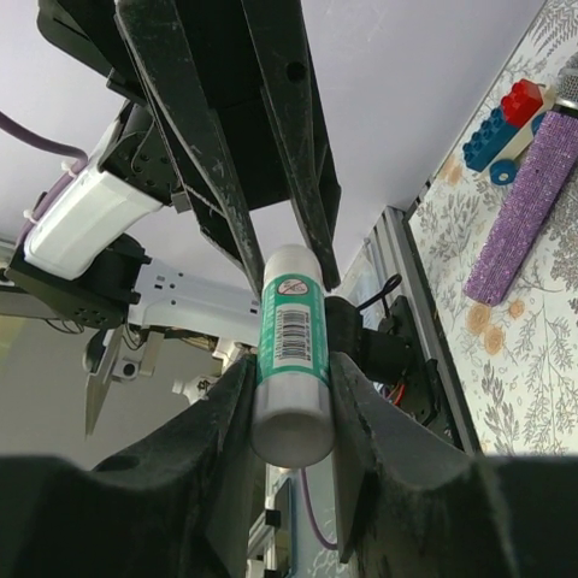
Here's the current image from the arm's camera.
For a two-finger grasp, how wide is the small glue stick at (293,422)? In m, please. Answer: From the image, the width of the small glue stick at (293,422) is estimated at 0.017 m.
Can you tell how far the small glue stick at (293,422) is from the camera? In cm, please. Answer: The depth of the small glue stick at (293,422) is 11.5 cm.
